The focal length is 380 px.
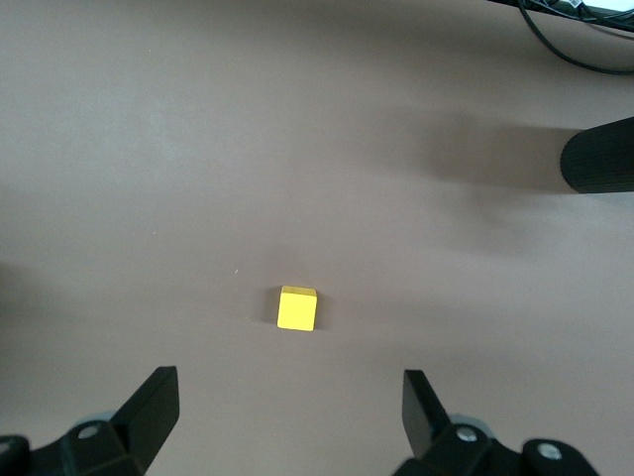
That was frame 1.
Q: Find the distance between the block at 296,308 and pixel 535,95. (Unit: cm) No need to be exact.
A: It's about 46cm.
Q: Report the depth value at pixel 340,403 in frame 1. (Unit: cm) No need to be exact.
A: 59cm.
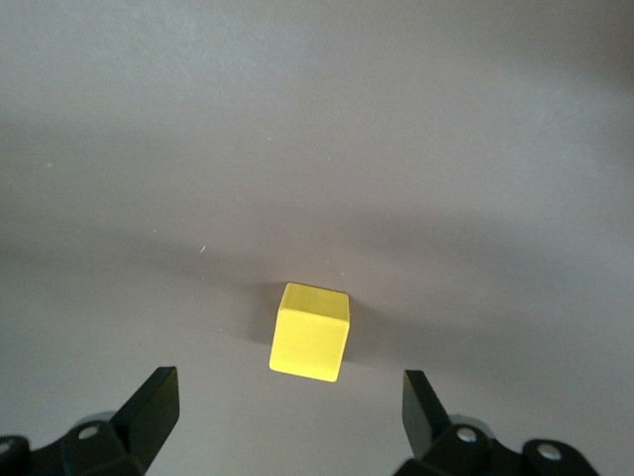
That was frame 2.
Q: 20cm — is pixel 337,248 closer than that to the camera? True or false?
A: False
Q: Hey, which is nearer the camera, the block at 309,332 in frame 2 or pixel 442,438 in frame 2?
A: pixel 442,438 in frame 2
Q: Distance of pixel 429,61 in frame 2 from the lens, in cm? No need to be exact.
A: The depth is 26cm.
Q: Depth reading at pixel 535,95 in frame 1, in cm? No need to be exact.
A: Somewhere near 56cm.
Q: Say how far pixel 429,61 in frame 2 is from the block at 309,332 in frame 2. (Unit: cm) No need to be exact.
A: Close to 20cm.
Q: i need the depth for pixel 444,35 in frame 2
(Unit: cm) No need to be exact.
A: Depth: 25cm.
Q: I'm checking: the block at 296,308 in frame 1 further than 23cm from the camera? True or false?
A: True
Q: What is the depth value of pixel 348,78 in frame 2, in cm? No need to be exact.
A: Looks like 26cm.
